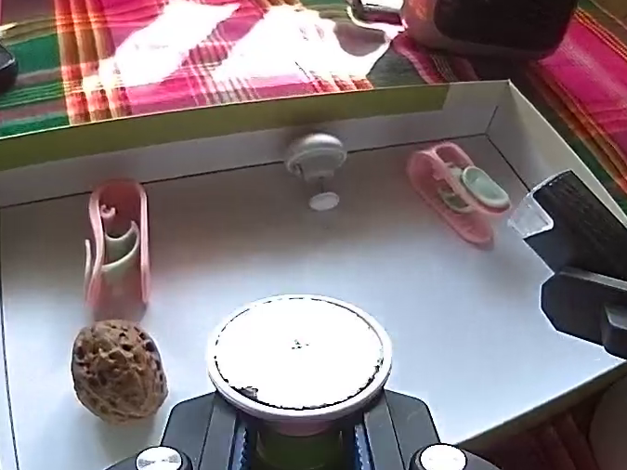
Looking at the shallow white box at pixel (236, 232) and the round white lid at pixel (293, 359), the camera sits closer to the round white lid.
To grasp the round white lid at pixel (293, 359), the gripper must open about 3 centimetres.
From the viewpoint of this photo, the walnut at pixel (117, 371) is 14 centimetres away.
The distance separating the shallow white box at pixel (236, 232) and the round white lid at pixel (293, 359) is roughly 12 centimetres.
